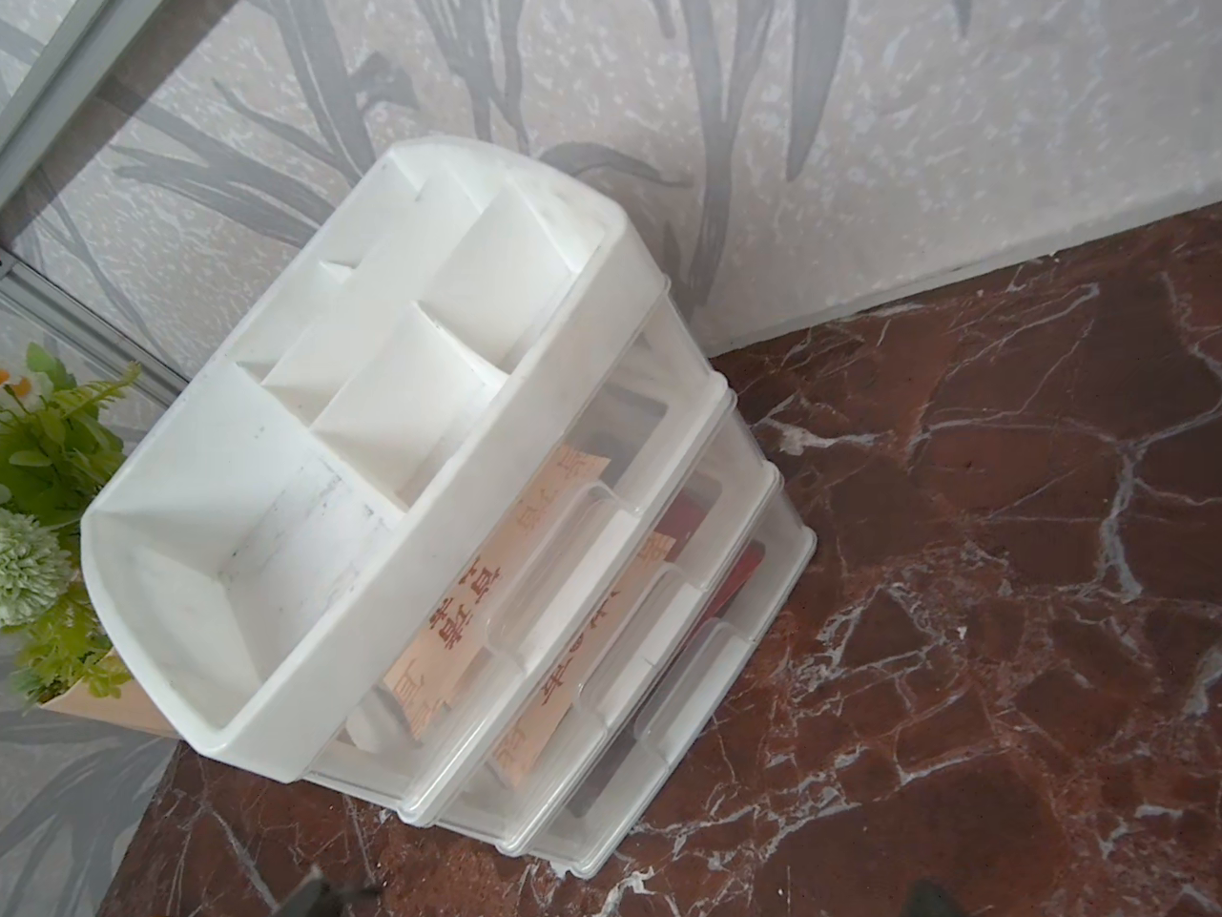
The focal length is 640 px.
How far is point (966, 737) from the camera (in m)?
0.304
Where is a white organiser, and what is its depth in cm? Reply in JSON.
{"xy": [466, 339], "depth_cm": 27.7}
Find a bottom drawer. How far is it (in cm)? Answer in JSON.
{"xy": [587, 828], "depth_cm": 35.4}
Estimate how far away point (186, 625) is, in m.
0.288
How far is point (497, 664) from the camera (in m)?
0.274
